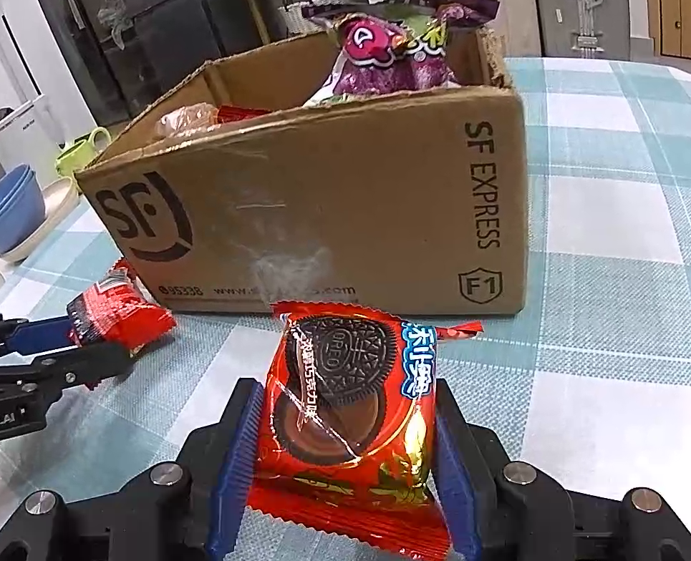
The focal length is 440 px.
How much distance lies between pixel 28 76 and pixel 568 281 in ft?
12.144

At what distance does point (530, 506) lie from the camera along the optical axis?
0.209 feet

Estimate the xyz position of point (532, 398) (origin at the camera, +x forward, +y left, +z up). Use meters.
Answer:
(0.170, -0.079, -0.049)

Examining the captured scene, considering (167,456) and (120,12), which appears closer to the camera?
(167,456)

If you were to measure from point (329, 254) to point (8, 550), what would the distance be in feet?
0.540

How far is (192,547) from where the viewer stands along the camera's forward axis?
6.0 centimetres

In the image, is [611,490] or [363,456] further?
[611,490]

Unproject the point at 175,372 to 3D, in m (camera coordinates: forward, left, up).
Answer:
(0.236, 0.097, -0.052)

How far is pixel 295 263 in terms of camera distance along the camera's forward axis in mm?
203

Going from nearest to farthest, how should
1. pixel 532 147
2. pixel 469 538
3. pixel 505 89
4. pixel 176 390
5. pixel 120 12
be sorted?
1. pixel 469 538
2. pixel 505 89
3. pixel 176 390
4. pixel 532 147
5. pixel 120 12

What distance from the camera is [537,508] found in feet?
0.207

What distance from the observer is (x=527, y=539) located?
0.057 metres

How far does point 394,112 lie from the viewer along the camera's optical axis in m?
0.139

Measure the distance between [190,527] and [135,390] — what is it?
19.7 cm

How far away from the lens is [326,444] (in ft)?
0.334

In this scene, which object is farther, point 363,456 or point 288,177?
point 288,177

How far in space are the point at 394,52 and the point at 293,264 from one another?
0.353ft

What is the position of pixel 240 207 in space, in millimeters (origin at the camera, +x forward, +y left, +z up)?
(184, 45, 31)

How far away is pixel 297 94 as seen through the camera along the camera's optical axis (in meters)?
0.304

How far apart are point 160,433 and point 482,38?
25.3cm

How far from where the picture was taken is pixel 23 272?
404 mm

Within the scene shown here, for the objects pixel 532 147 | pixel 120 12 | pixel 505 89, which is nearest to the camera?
pixel 505 89

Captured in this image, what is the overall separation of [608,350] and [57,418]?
1.037 ft
